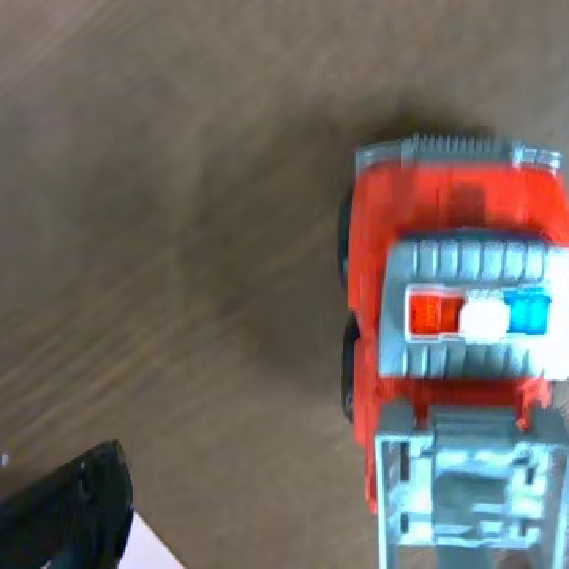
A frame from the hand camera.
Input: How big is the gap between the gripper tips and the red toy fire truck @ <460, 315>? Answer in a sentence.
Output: Measured at the fingertips, my distance to the red toy fire truck @ <460, 315> is 3.6 cm.
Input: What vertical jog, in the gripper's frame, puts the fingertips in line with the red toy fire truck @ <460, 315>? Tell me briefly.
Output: The gripper should go 2.3 cm up.
